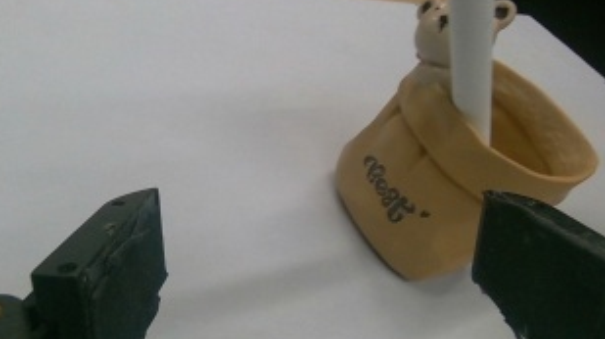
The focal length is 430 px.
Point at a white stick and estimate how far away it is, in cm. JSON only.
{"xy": [476, 83], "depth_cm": 14.0}
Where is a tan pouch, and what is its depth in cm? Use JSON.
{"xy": [418, 165], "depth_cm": 16.5}
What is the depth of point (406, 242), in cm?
18.0
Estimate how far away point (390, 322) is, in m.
0.181
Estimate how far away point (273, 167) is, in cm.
21.8
